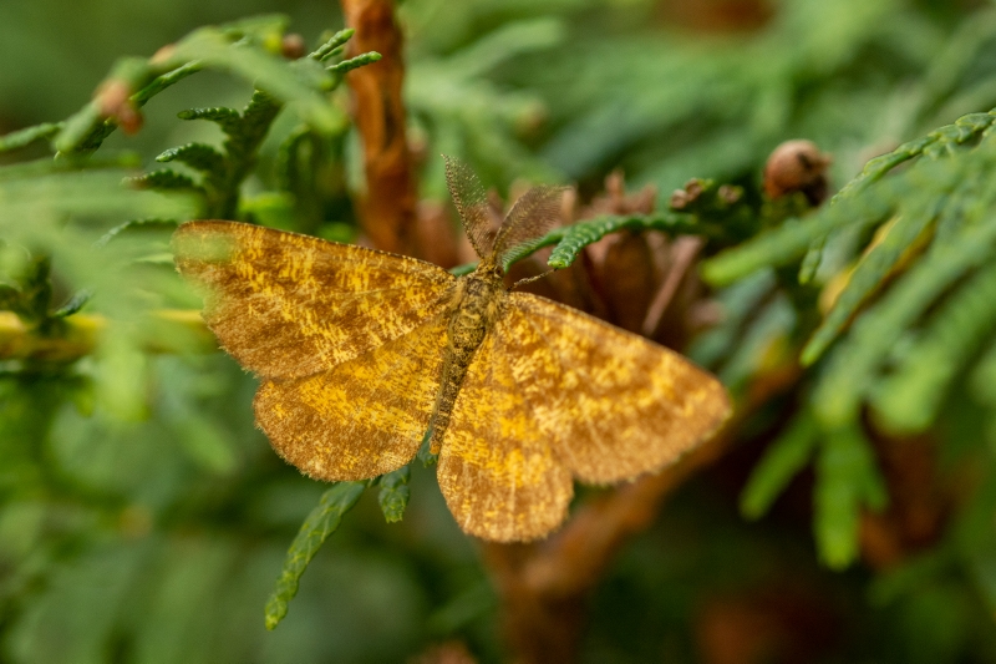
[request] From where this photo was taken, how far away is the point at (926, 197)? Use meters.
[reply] 0.052 meters
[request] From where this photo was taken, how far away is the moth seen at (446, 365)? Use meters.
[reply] 0.060 meters
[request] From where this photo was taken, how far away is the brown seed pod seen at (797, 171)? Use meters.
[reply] 0.060 meters
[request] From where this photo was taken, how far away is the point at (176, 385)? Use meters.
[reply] 0.072 meters
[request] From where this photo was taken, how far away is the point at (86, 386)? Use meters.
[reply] 0.062 meters
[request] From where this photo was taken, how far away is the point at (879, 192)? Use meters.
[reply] 0.052 meters
